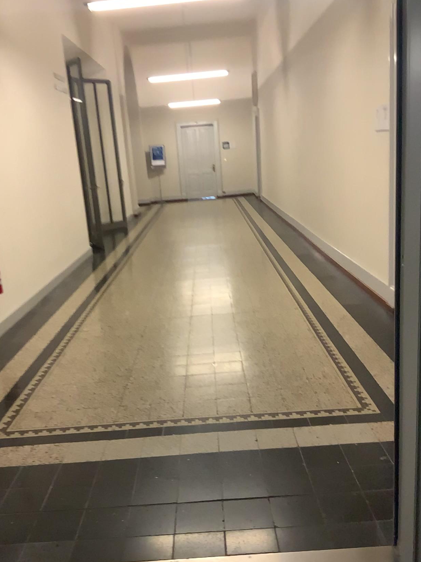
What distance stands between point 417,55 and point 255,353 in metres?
2.87

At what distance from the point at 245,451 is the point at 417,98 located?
75.1 inches

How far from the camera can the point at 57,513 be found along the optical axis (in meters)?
2.37

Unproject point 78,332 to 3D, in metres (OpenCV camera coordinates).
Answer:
(-1.18, 0.46, 4.83)

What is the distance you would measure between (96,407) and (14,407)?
0.55 m

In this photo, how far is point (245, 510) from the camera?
230 cm

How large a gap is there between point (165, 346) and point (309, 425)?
165 cm

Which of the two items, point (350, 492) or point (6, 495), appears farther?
point (6, 495)

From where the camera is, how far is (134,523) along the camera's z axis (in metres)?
2.26

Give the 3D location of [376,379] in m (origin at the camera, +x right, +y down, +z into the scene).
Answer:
(1.06, 0.63, 3.50)

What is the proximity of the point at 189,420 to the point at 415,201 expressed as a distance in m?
1.97

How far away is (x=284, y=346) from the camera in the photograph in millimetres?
4235

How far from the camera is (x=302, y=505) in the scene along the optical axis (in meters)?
2.31

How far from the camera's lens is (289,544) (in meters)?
2.08

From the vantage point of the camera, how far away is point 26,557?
2108 mm

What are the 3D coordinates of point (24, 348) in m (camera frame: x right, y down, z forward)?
(-1.58, 0.57, 4.58)

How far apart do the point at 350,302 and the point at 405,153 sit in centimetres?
357

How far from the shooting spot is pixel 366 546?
203cm

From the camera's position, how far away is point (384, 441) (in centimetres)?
276
